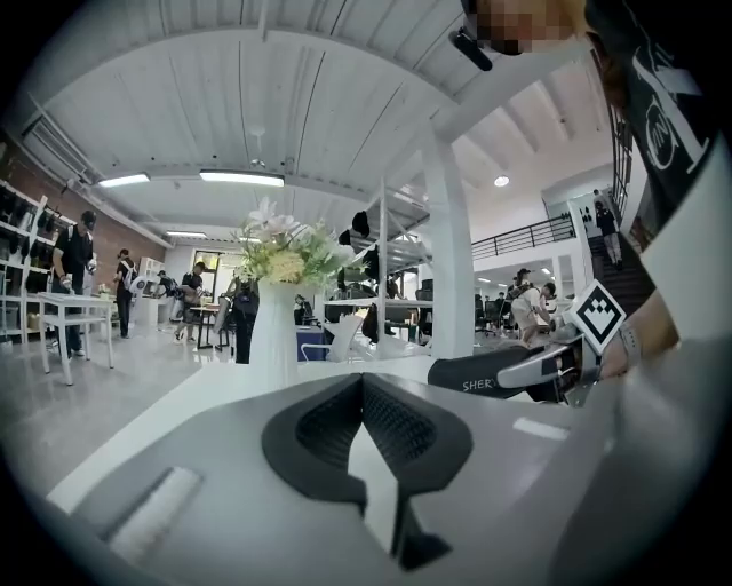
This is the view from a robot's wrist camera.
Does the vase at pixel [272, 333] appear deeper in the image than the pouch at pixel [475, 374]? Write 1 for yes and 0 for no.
1
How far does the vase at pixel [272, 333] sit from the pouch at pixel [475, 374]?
32 cm
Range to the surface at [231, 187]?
245 cm
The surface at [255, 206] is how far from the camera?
321 cm
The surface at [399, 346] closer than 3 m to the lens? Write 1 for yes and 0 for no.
1
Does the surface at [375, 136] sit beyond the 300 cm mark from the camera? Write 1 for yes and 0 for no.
0
